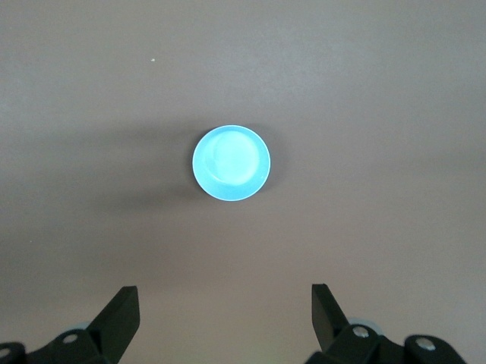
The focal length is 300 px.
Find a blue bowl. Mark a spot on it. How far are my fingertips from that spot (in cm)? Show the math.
Where the fingertips would meet: at (225, 290), depth ≈ 16.4 cm
Blue bowl: at (231, 157), depth ≈ 49.3 cm
Ahead = object depth - fingertip depth = 49.3 - 16.4 = 32.9 cm
Right of the fingertips ≈ -1.1 cm
Down from the fingertips ≈ -10.3 cm
Straight-line distance = √(ahead² + right² + down²) = √(32.9² + (-1.1)² + (-10.3)²) = 34.5 cm
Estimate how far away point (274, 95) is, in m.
0.473
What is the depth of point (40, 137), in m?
0.468
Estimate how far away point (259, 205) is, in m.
0.526
